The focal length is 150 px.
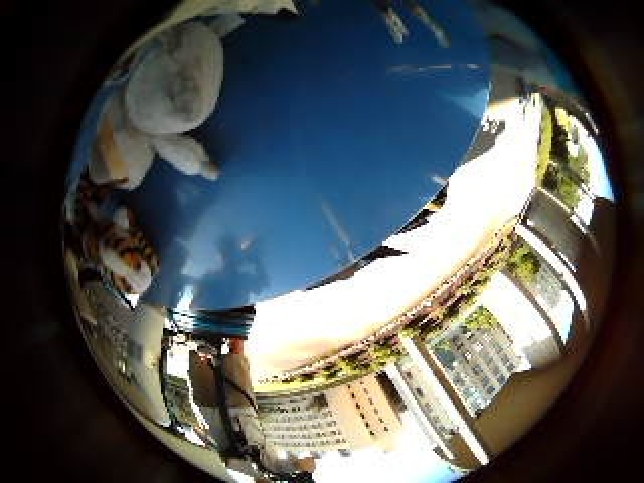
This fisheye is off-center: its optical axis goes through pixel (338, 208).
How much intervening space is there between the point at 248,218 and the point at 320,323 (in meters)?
2.625

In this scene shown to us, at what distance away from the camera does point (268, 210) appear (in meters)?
0.144

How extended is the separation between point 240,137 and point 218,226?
0.090 m

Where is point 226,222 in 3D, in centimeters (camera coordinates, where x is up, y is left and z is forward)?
(0.2, 11.0, 13.3)

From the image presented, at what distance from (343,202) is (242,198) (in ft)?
0.341

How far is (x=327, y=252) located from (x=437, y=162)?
0.205m

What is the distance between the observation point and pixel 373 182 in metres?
0.167

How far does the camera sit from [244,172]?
0.116 metres

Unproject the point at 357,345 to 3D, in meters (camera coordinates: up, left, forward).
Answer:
(-3.288, -0.603, 3.427)

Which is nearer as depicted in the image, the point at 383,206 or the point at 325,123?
the point at 325,123

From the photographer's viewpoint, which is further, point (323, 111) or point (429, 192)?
point (429, 192)

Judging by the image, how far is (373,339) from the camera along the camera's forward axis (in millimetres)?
3404

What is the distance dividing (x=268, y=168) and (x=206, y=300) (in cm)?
23.2

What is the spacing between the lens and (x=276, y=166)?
0.124 metres

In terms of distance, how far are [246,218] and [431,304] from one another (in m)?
5.230

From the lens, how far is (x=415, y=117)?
0.137 m

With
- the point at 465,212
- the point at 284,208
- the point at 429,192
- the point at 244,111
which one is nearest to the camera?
the point at 244,111

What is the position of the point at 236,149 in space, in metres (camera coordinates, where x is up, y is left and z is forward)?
(0.062, 0.082, 0.104)

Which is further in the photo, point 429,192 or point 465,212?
point 465,212

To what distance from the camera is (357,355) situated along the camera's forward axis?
3.826m

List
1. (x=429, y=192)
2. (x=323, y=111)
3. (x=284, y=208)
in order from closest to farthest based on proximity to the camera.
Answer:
(x=323, y=111) < (x=284, y=208) < (x=429, y=192)

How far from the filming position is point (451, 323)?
3569 mm

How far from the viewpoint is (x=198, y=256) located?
139 mm
